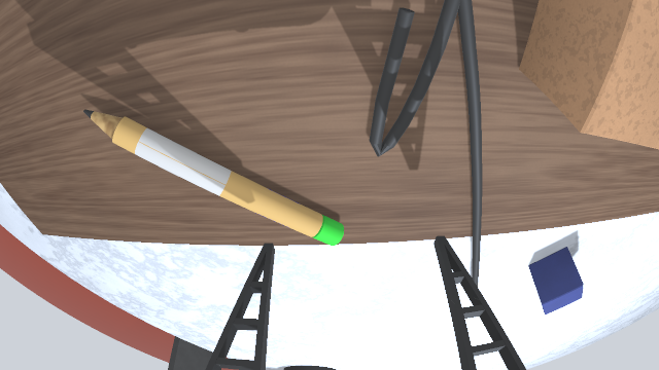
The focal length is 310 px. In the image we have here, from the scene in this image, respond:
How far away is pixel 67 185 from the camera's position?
149mm

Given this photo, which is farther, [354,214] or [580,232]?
[580,232]

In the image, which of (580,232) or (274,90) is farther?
(580,232)

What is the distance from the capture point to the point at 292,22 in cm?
9.3

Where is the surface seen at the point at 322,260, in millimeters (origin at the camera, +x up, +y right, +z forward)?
(-49, -4, 197)

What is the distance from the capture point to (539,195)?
0.150m

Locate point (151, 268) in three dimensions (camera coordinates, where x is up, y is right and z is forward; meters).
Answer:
(-0.068, -0.144, 0.217)

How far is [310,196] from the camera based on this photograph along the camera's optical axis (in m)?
0.152

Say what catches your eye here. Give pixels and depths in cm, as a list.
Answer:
- marker (216,178): 12.9 cm
- cube (556,281): 18.5 cm

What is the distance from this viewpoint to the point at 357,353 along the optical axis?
1.188ft

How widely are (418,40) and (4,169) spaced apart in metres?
0.274

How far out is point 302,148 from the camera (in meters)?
0.131

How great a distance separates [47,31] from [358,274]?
0.230m

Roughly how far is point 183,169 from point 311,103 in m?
0.061

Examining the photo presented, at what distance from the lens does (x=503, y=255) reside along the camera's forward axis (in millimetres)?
197

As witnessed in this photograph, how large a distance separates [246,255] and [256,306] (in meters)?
0.087

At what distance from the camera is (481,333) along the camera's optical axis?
33.0 centimetres

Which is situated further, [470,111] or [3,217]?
[3,217]
